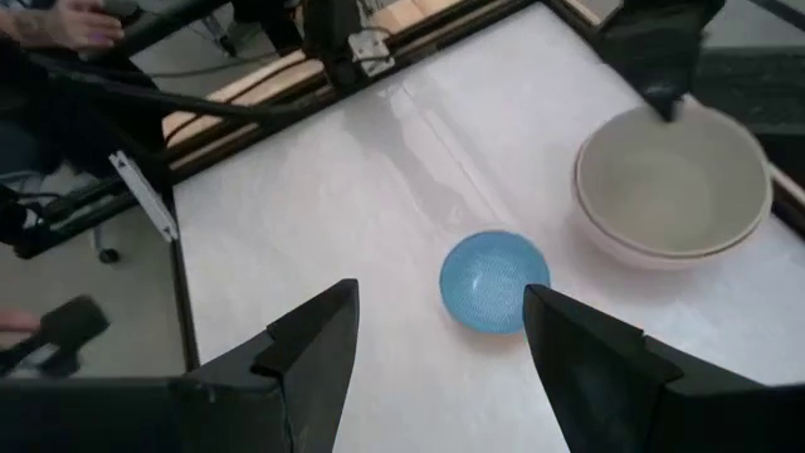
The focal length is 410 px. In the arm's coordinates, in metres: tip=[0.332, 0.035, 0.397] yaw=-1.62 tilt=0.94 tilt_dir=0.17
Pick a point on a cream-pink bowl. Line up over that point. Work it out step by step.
Cream-pink bowl: at (629, 246)
Spot straight below the gripper: (517, 432)
Error right in the picture ≈ 0.137 m
Error up in the picture ≈ 0.161 m
Picture right, in the arm's axes = (cos(yaw), sin(yaw)) = (cos(-1.62), sin(-1.62)) = (-0.049, -0.999)
Picture up, in the arm's axes = (-sin(yaw), cos(yaw)) = (0.999, -0.049)
Move = error right * picture right + error up * picture up = 0.137 * (-0.049, -0.999) + 0.161 * (0.999, -0.049) = (0.154, -0.145) m
Target = tip + move = (0.332, 0.035) + (0.154, -0.145) = (0.486, -0.110) m
Distance to move = sqrt(0.154^2 + (-0.145)^2) = 0.212 m
Lined up before the move (within 0.02 m)? 0.212 >= 0.02, so no
